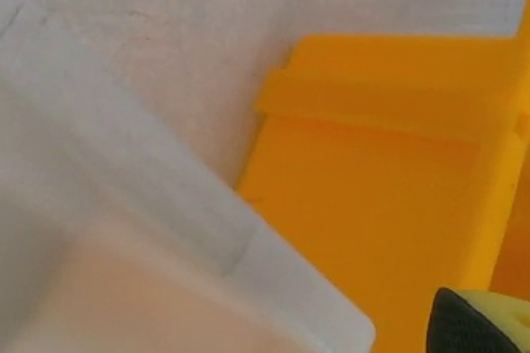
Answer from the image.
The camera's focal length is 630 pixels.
Toward the orange bin seen at [422, 164] in the image: is the white bin seen at [66, 293] moved up or down?
Answer: up
Looking at this image, is the gripper to the left of the orange bin seen at [422, 164]?
Answer: yes
In which direction, left or right, would the white bin seen at [66, 293] need to slide to be horizontally centred in this wrist-camera image?
Answer: right
